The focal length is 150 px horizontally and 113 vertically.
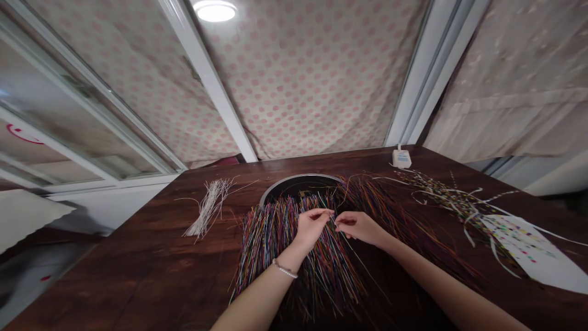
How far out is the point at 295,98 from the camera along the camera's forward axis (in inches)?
24.26

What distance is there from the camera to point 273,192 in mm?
512

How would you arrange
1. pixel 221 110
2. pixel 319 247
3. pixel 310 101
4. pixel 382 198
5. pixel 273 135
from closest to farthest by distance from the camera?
pixel 319 247
pixel 382 198
pixel 221 110
pixel 310 101
pixel 273 135

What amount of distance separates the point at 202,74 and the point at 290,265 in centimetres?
74.0

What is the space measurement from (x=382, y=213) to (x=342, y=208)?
0.336 ft

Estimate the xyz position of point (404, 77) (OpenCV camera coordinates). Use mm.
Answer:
(427, -477, 579)

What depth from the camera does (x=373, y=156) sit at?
684 mm

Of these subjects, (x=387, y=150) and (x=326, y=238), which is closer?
(x=326, y=238)

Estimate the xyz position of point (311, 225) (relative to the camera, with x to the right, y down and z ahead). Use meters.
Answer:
(0.027, 0.160, 0.301)

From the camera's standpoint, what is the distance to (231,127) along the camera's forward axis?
2.048ft

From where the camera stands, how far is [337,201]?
44.5 cm

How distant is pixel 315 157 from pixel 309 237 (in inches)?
20.43

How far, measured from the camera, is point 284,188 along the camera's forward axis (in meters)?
0.528

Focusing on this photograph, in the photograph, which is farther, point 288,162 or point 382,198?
point 288,162

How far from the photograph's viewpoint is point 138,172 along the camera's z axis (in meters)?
0.868

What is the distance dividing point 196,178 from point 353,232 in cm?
68.8

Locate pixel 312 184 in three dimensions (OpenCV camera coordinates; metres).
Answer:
(0.052, 0.082, 0.532)

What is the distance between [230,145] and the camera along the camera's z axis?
0.735 m

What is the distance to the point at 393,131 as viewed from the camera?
739 millimetres

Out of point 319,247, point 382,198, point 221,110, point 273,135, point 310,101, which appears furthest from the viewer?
point 273,135

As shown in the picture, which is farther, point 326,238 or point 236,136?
point 236,136

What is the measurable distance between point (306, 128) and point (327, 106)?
0.157m

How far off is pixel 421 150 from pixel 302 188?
2.125 feet
